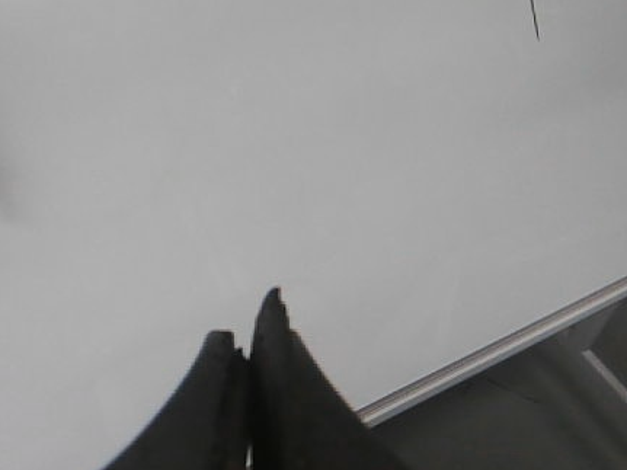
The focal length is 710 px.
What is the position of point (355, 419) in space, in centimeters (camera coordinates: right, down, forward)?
(0.5, 2.3, 9.2)

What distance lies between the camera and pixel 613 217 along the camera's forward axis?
578 mm

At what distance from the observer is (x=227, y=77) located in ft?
1.305

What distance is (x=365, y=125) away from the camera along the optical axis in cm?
45.0

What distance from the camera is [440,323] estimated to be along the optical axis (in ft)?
1.724

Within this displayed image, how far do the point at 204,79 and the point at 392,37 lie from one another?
4.91 inches

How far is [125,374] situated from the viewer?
1.378 ft

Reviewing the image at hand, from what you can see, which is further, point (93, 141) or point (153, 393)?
point (153, 393)

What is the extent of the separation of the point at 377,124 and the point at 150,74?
0.492 ft

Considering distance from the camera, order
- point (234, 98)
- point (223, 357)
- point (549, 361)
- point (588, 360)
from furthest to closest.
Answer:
point (549, 361), point (588, 360), point (234, 98), point (223, 357)

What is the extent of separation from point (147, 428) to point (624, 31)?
1.749ft

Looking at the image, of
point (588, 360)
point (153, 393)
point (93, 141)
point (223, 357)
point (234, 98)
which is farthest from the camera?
point (588, 360)

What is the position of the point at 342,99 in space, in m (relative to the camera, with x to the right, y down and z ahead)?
(0.018, -0.083, 0.437)

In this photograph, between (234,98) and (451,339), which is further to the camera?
(451,339)

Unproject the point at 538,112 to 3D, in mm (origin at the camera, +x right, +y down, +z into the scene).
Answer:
(157, -86, 514)

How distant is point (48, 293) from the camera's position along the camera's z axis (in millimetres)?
386

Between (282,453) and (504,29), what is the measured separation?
44.5 centimetres

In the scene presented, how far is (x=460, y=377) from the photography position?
0.545m

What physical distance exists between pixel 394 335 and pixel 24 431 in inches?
9.86

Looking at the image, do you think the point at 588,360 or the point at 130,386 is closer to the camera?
the point at 130,386

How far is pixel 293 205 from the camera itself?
1.447 feet

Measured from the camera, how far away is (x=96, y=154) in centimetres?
37.6

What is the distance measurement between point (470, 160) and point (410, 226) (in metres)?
0.061
